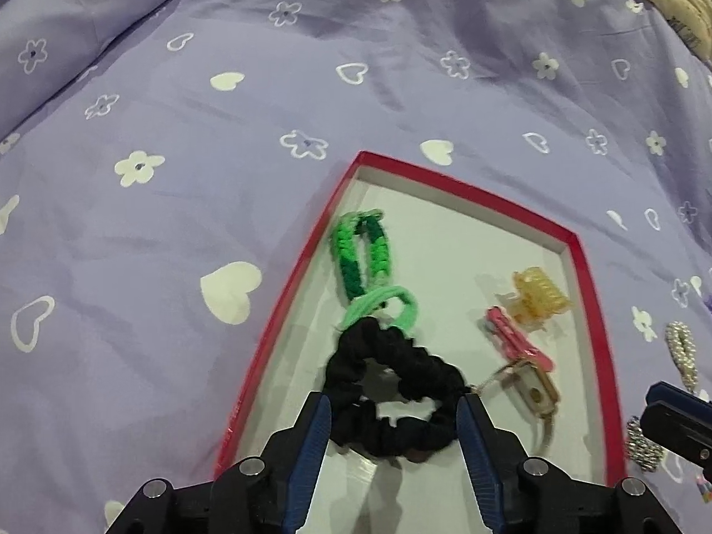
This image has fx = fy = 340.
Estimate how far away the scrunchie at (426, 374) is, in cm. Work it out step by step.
Real size ≈ 5.9 cm
Edge pixels: (374, 455), (411, 338)
Size in pixels = √((411 - 374)² + (455 - 338)²) = 123 px
Depth = focal length × real size / size in pixels = 340 × 5.9 / 123 = 16.3 cm
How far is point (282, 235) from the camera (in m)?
0.21
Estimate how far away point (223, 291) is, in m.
0.18
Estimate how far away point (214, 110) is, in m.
0.25
